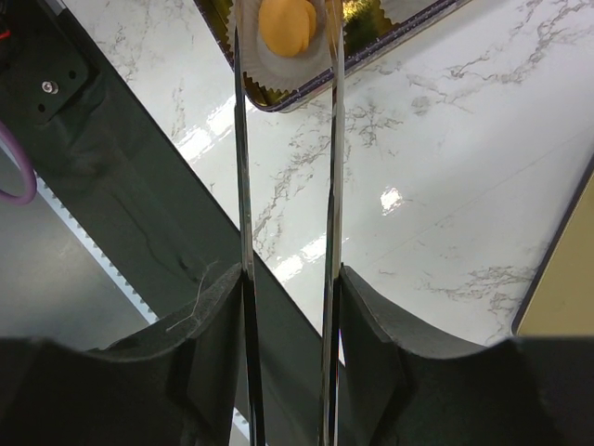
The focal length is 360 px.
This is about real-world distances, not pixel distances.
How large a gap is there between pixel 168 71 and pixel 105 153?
0.09 metres

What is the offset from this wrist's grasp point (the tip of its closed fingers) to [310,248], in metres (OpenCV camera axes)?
(0.014, -0.001, 0.147)

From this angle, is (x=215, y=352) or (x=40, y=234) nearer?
(x=215, y=352)

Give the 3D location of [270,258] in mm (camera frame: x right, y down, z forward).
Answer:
(-21, 29, 304)

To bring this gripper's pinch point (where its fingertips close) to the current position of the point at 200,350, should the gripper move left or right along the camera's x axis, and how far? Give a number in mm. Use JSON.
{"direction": "left", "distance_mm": 18}

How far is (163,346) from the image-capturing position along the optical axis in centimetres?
7.0

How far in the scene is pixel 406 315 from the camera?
9.2 cm

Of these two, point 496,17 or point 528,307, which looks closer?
point 496,17

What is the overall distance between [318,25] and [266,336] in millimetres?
247

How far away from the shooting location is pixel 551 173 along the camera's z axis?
0.25m

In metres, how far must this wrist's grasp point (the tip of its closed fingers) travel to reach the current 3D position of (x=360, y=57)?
0.14

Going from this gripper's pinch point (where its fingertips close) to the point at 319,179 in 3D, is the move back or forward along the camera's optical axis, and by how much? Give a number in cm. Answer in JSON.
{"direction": "forward", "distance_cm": 13.1}

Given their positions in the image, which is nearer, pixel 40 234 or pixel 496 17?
pixel 496 17

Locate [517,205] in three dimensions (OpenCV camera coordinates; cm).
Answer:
(16.1, -1.3, 26.1)

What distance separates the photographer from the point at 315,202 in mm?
285

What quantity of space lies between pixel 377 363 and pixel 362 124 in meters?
0.21

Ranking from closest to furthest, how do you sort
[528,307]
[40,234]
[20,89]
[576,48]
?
1. [576,48]
2. [528,307]
3. [20,89]
4. [40,234]

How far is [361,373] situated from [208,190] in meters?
0.23

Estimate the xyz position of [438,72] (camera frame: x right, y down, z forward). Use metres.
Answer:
(0.098, -0.103, 0.246)

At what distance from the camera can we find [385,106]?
25.8 centimetres

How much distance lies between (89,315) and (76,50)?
235 mm

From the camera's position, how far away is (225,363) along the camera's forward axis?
10.1 cm

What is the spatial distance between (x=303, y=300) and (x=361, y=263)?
6.0cm

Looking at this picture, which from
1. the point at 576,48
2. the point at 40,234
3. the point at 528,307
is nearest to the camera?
the point at 576,48

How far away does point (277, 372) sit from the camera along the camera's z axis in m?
0.33

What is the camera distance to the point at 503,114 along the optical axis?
0.810ft

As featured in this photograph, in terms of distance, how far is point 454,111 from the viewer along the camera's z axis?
0.825 feet
